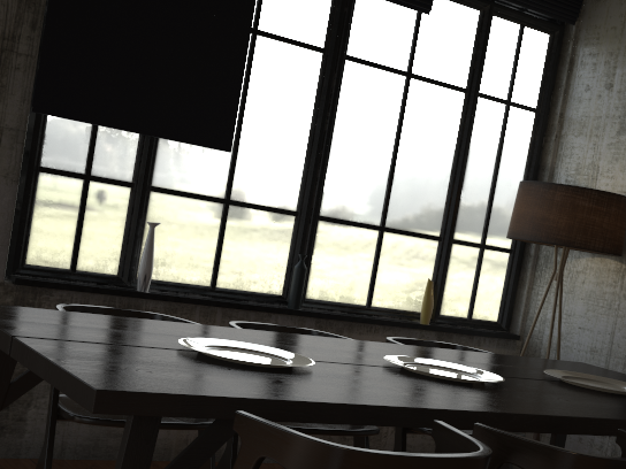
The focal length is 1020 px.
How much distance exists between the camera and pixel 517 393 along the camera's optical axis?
13.7 feet

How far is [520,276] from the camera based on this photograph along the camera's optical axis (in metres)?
7.57

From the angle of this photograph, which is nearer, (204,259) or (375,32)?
(204,259)

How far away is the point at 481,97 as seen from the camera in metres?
7.20

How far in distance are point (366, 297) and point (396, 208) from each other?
2.07ft

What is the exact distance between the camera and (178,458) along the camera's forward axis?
303 cm

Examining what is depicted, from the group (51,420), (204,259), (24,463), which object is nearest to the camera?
(51,420)

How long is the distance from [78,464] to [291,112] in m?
2.49

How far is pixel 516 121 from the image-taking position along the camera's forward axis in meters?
7.40

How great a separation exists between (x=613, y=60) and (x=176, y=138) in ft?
10.5

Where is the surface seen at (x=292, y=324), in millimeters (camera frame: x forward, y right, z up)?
(6434, -128, -573)

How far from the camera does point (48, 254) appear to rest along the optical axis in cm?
566

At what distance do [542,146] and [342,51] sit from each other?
190 centimetres

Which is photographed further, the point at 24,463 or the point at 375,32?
the point at 375,32

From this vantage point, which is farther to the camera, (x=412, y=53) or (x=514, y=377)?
(x=412, y=53)

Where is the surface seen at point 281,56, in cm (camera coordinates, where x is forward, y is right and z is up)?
(632, -19, 109)

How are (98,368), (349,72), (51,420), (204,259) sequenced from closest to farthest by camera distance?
(98,368)
(51,420)
(204,259)
(349,72)

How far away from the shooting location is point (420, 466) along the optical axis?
8.78 feet

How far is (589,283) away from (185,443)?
2992mm

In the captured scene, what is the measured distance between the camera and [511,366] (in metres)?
5.21

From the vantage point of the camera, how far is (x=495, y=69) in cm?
725

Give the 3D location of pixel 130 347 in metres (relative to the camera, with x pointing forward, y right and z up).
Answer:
(3.63, -0.65, -0.41)

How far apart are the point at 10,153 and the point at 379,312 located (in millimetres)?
2712
